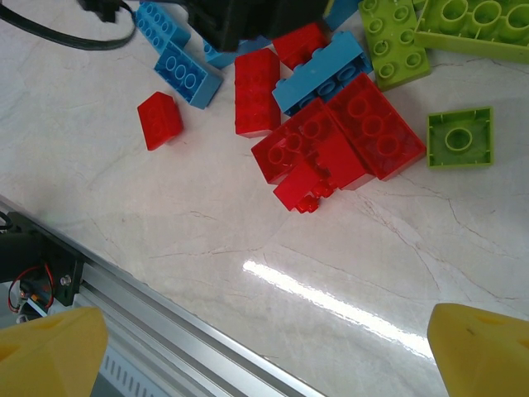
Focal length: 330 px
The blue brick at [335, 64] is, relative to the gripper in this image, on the right.
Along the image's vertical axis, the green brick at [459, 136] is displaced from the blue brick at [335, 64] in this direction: down.
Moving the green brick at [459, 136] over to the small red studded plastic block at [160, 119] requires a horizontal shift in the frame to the left.
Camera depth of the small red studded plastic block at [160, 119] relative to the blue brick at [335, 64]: farther.
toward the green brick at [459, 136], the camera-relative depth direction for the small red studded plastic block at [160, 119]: closer
